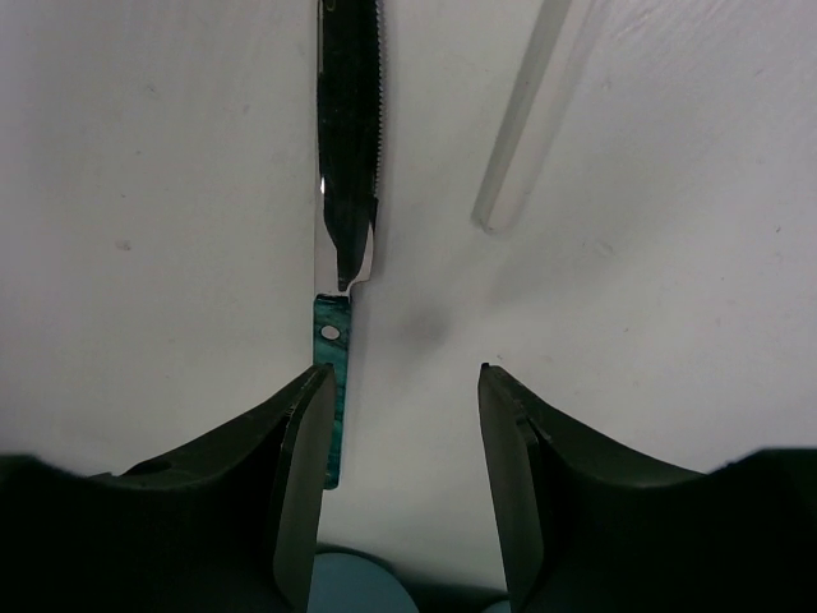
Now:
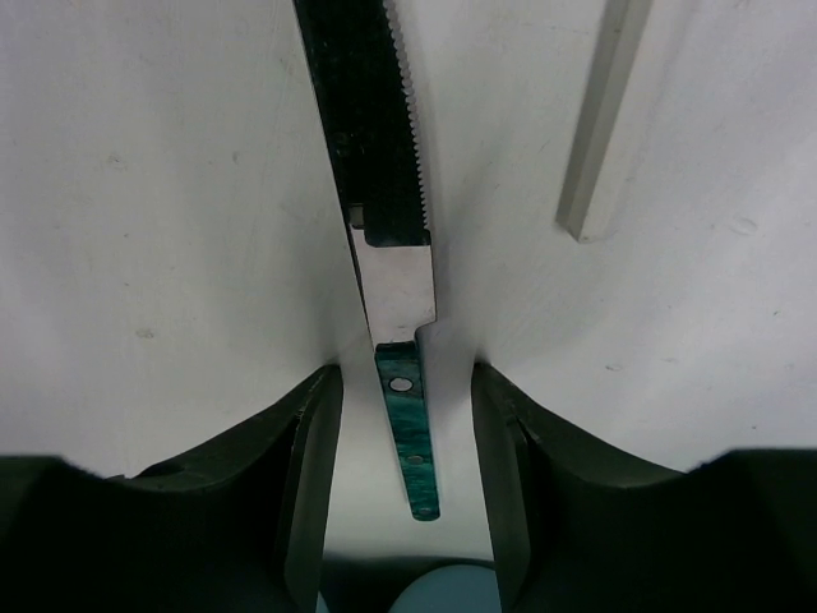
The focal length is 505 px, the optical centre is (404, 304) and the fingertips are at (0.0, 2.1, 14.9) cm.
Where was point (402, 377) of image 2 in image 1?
[332, 325]
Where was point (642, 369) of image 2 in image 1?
[525, 362]
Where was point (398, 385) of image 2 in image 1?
[328, 332]
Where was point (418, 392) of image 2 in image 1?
[343, 343]
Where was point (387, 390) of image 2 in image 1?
[317, 336]
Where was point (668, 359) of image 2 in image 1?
[546, 357]
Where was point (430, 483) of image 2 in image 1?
[337, 445]
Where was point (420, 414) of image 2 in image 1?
[341, 366]
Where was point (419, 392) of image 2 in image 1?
[344, 343]
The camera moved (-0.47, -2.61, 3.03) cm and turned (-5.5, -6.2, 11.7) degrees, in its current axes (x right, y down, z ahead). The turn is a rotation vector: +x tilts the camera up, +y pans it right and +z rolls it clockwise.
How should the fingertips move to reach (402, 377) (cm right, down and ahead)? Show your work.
Match in image 1: (332, 325)
Lens distortion: small
Without the rotation = (332, 325) rotated by (5.5, 6.2, -11.7) degrees = (388, 285)
Shift in y = 285 - 377 = -92 px
Pixels from centre = 285 - 304 = -19 px
Depth = (focal length · move down - pixels from centre · move ahead) / shift = (505 · (-2.61) - (-19) · 3.03) / (-92) = (-1318.05 - (-57.57)) / (-92) = -1260.48 / (-92) = 13.7 cm
Right of the camera = (x - centre x) · depth / focal length = (402 - 404) · 13.7 / 505 = -0.1 cm
Down from the camera = (y - centre y) · depth / focal length = (377 - 304) · 13.7 / 505 = 2.0 cm
Offset = (right, down, depth) - fingertips = (-0.1, 2.0, 13.7) - (0.0, 2.1, 14.9) = (-0.1, -0.1, -1.2) cm
Would closing now pinch that exact spot? yes
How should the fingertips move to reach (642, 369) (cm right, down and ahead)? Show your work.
Match in image 1: (525, 362)
Lens distortion: small
Without the rotation = (525, 362) rotated by (5.5, 6.2, -11.7) degrees = (588, 283)
Shift in y = 283 - 369 = -86 px
Pixels from centre = 283 - 304 = -21 px
Depth = (focal length · move down - pixels from centre · move ahead) / shift = (505 · (-2.61) - (-21) · 3.03) / (-86) = (-1318.05 - (-63.63)) / (-86) = -1254.42 / (-86) = 14.6 cm
Right of the camera = (x - centre x) · depth / focal length = (642 - 404) · 14.6 / 505 = 6.9 cm
Down from the camera = (y - centre y) · depth / focal length = (369 - 304) · 14.6 / 505 = 1.9 cm
Offset = (right, down, depth) - fingertips = (6.9, 1.9, 14.6) - (0.0, 2.1, 14.9) = (6.9, -0.2, -0.3) cm
Would closing now pinch that exact spot? no
